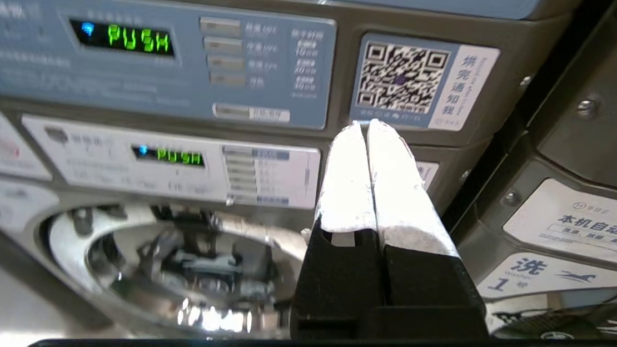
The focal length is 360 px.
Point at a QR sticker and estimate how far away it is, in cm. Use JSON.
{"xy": [402, 68], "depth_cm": 27.5}
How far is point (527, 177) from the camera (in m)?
0.368
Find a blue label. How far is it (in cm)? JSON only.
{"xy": [241, 69], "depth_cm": 27.1}
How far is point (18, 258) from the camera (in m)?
0.705
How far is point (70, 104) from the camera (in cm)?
30.9
